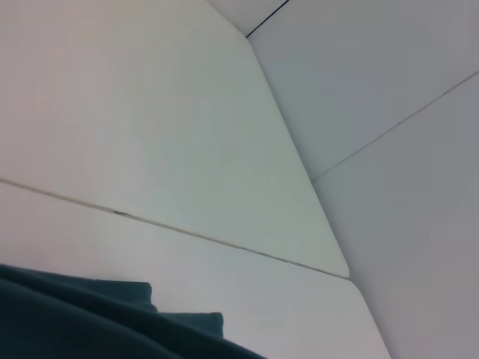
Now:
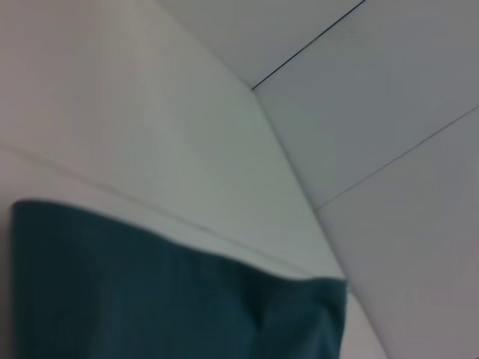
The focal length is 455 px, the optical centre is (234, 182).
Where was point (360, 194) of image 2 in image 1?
[368, 159]
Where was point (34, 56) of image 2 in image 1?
out of view
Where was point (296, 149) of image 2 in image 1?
[294, 107]
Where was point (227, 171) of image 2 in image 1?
[184, 133]
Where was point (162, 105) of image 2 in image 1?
[87, 44]
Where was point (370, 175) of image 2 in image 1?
[380, 135]
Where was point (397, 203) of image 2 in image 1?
[412, 169]
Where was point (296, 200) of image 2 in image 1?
[288, 167]
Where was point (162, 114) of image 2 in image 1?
[85, 55]
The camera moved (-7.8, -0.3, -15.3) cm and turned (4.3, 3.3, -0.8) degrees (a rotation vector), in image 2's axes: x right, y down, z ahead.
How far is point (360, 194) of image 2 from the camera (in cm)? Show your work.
Match in image 1: (368, 159)
Lens distortion: small
Corrected for the turn = (368, 159) rotated by (-4.3, -3.3, 0.8) degrees = (340, 195)
Parallax in x = 340 − 360 = -20 px
Pixels from centre = 340 − 234 = 106 px
Depth = (focal length × move right − pixels from centre × move ahead) ÷ parallax = (455 × (-7.8) − 106 × (-15.3)) ÷ (-20) = (-3549 − (-1621.8)) ÷ (-20) = -1927.2 ÷ (-20) = 96.4 cm
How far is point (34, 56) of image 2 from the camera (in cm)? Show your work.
Match in image 1: out of view, so can't triangulate
Depth ≈ 43.7 cm
